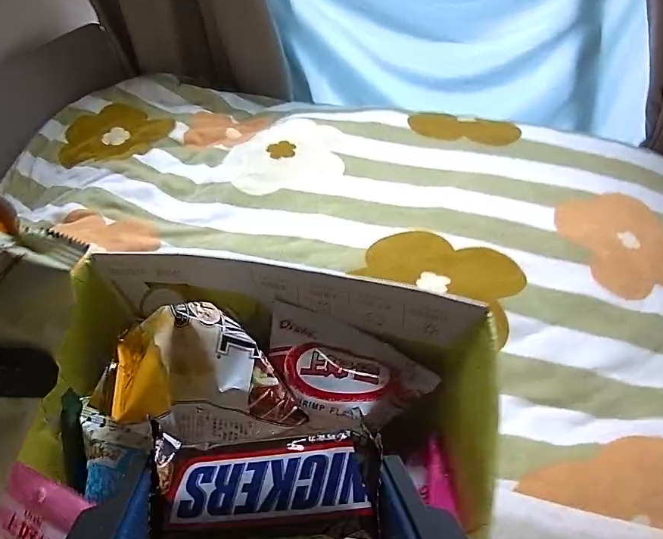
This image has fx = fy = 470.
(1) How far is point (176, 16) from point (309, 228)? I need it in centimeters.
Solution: 91.5
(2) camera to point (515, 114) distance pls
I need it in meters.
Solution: 1.187
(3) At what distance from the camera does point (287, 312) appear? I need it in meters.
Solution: 0.284
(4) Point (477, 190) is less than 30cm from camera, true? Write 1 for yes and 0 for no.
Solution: 0
